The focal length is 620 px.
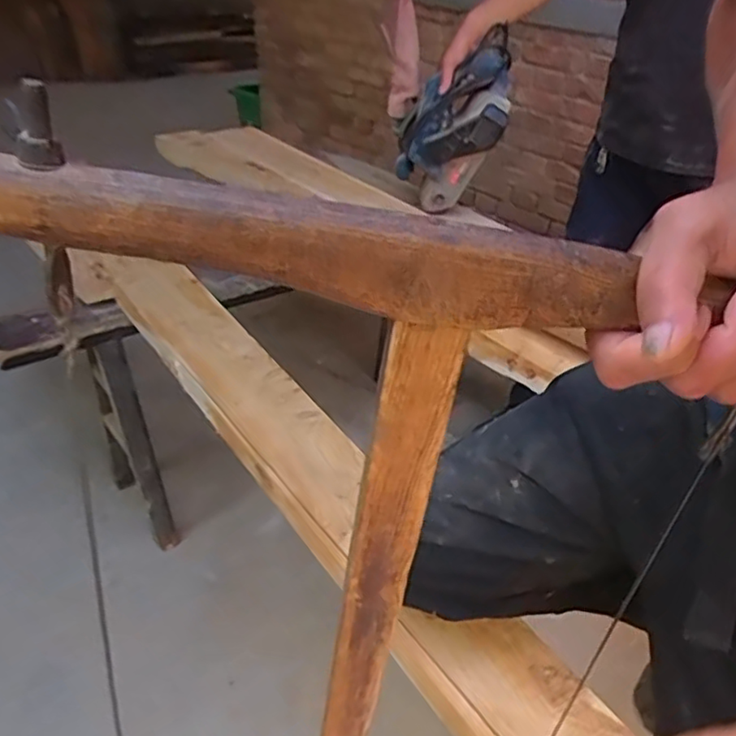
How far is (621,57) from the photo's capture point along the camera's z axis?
131.5cm

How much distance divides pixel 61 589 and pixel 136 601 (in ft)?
0.821

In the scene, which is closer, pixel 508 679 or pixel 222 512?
pixel 508 679

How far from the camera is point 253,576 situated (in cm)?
140.9

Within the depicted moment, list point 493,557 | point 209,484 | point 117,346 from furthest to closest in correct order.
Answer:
1. point 209,484
2. point 117,346
3. point 493,557

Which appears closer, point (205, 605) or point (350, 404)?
point (205, 605)

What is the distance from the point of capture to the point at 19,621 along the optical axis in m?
1.411

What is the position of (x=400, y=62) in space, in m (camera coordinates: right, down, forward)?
(0.083, -0.708, 1.536)

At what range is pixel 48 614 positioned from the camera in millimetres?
1445

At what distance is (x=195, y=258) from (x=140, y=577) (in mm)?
1340

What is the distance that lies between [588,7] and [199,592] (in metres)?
1.963

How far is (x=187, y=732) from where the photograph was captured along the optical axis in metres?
1.115

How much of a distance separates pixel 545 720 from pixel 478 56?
1342mm

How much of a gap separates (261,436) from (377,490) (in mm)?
610

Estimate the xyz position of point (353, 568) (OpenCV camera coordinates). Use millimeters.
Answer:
(-7, 105, 320)

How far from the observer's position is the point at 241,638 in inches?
50.35

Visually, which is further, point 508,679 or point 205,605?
point 205,605

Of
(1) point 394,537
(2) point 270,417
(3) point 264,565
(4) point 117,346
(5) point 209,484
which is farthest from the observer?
(5) point 209,484

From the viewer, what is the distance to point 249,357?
103.2 cm

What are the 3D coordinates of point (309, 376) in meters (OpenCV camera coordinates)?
(-0.183, 0.036, 2.090)

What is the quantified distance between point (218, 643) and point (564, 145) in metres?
1.898

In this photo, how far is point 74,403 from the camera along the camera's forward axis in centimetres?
166.5

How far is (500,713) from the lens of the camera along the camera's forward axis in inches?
21.28
